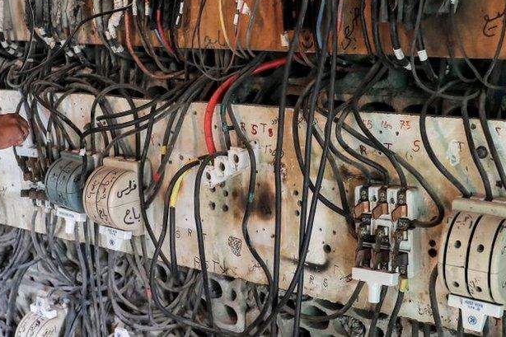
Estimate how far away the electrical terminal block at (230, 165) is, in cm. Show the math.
Endpoints: (202, 180), (259, 146)
Actual span ≈ 12.7 cm
Apparent span = √((259 - 202)² + (180 - 146)²) = 66 px
Focal length ≈ 620 px
Depth = focal length × actual span / apparent span = 620 × 12.7 / 66 = 119.3 cm
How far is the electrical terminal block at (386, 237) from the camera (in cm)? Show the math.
Endpoints: (378, 184), (375, 304)
Actual span ≈ 20.1 cm
Apparent span = √((378 - 375)² + (304 - 184)²) = 120 px
Depth = focal length × actual span / apparent span = 620 × 20.1 / 120 = 103.8 cm
